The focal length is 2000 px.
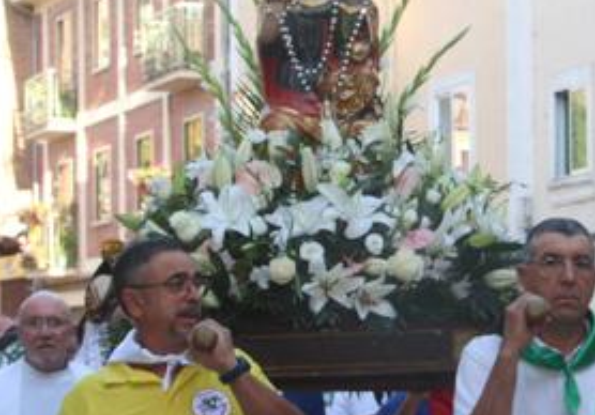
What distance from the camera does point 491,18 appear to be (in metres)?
25.8

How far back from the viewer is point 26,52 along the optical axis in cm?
4408

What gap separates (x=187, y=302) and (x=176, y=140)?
30.0 m

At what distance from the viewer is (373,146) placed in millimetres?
6533

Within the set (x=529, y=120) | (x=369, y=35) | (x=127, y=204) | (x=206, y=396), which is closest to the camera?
(x=206, y=396)

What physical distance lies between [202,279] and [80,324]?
3.25 meters

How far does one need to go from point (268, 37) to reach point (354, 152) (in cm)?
109

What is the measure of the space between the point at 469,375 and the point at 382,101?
1.64m

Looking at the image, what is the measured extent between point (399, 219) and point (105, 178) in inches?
1322

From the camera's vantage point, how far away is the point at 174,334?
5670mm

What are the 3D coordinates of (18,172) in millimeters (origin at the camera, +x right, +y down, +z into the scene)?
(-6133, -775, 43976)

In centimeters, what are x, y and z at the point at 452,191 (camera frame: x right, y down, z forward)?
(50, -5, 640)

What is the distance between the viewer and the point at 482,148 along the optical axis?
26.2 m

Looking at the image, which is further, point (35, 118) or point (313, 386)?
point (35, 118)

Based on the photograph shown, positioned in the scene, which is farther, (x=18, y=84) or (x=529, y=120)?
(x=18, y=84)

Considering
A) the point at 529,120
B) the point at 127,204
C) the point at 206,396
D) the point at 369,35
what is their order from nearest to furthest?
the point at 206,396
the point at 369,35
the point at 529,120
the point at 127,204

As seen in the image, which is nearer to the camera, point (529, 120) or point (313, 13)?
point (313, 13)

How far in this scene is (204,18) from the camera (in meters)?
33.8

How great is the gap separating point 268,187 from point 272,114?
2.57ft

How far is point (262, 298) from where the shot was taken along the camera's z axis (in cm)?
603

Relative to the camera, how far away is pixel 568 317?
5829mm

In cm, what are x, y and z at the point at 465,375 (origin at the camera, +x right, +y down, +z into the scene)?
(49, 49, 579)

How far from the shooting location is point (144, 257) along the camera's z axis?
571 centimetres
